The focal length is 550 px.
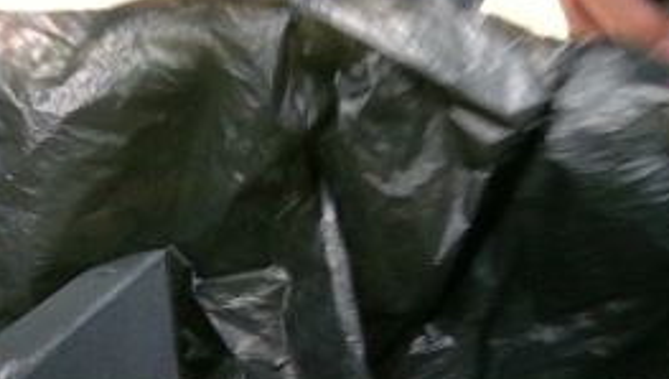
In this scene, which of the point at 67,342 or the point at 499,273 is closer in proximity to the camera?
the point at 67,342

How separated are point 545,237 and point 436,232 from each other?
0.067 feet

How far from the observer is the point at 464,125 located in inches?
3.88

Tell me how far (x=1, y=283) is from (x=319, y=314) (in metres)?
0.052

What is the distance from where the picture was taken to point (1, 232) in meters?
0.094

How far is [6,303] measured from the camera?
0.094m

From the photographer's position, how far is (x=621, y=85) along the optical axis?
0.273 feet

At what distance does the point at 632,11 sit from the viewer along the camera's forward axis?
174mm

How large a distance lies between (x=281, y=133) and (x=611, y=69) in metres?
0.055

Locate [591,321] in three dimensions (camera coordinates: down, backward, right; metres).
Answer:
(0.022, -0.086, 0.043)

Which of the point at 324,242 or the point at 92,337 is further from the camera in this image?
the point at 324,242

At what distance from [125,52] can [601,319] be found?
88mm

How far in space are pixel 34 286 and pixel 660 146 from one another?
109 millimetres

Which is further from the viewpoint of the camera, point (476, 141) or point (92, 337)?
point (476, 141)

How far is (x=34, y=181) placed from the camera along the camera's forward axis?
9.3 centimetres

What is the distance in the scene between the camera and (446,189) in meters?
0.100

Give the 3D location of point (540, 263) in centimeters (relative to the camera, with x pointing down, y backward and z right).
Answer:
(1.2, -8.6, 3.4)

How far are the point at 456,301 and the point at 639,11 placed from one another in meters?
0.137

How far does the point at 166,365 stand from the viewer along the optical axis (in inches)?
3.54

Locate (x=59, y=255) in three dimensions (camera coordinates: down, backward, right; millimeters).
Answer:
(11, -94, -44)

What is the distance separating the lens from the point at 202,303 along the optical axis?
0.096 meters
